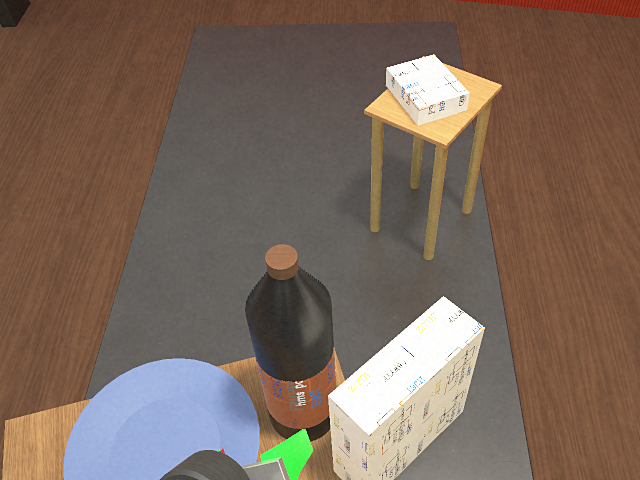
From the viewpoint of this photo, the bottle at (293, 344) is sixty-four centimetres away.
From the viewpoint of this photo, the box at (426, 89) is eighty-three centimetres away.
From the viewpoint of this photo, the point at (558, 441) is one hundred seventy-seven centimetres away.
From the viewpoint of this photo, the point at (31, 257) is two hundred twenty-eight centimetres away.
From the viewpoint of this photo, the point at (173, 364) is eighty-eight centimetres away.
